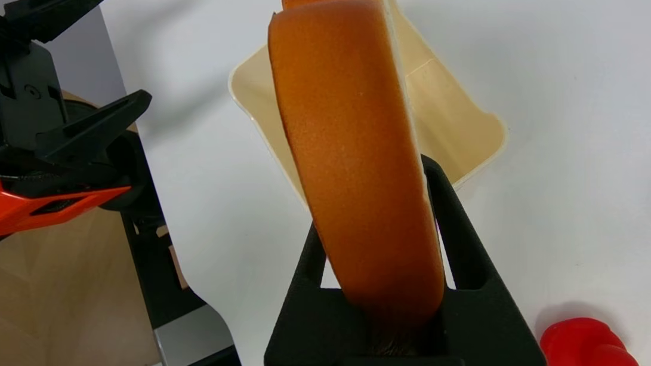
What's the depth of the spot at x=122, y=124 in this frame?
25.6 centimetres
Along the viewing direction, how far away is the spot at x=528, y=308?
25.6 centimetres
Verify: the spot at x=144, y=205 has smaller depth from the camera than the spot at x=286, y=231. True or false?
False
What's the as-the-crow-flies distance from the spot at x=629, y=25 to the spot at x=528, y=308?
21.9 centimetres
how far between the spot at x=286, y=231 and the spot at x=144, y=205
19.6 centimetres
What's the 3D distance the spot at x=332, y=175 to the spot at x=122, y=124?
23.5 centimetres
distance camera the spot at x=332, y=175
6.4 centimetres
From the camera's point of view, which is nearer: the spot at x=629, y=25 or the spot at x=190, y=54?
The spot at x=629, y=25
